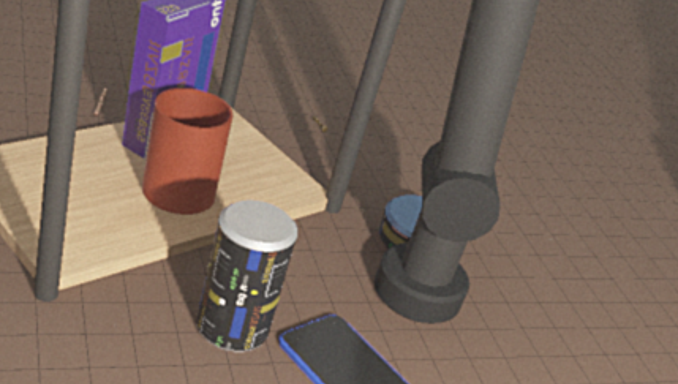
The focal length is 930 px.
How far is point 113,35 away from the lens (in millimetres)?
1233

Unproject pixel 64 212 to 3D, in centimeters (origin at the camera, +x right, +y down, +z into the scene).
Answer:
(-22.4, 1.7, 75.3)

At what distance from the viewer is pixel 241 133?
108.4 cm

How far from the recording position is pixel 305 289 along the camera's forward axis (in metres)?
0.902

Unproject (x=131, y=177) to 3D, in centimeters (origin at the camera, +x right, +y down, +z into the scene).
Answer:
(-21.4, -1.4, 95.7)

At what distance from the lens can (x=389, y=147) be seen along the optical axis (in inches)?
46.19

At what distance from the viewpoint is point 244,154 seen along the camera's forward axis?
3.442 feet

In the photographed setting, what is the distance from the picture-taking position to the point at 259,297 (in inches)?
30.42

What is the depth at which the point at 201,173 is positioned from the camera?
2.969 feet

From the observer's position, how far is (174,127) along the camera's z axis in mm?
874

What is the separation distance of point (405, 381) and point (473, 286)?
189mm

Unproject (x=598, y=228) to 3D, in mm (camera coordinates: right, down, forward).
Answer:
(316, 45, 1140)

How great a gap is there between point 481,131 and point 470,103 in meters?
0.028

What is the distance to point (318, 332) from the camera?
843 millimetres

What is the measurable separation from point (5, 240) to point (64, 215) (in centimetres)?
12.8
